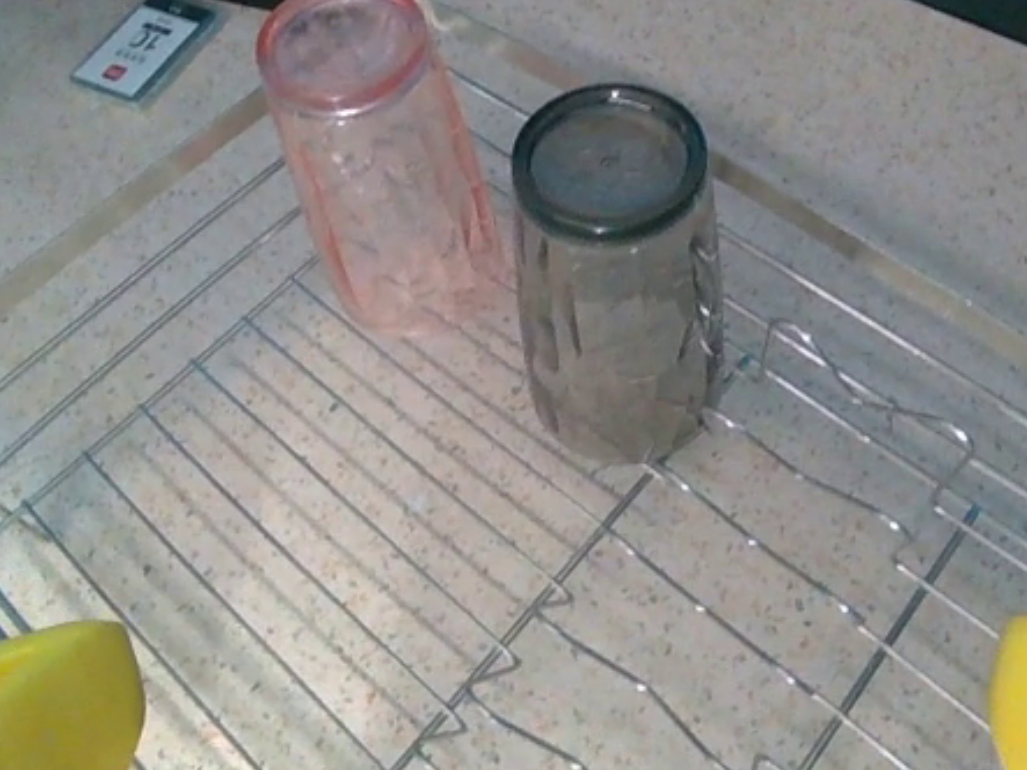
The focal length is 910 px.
- Does the smoky grey cup near 615,274 measure narrower than 30 mm?
- nope
- Toward which side of the frame must the smoky grey cup near 615,274 be moved to get to the pink cup near 376,156? Say left or right.
- left
- with the smoky grey cup near 615,274 as reference, is the dish rack near 499,550 up or down in the image
- down
- To bring the dish rack near 499,550 over to the pink cup near 376,156, does the robot need to move it down or up in the image?
- up
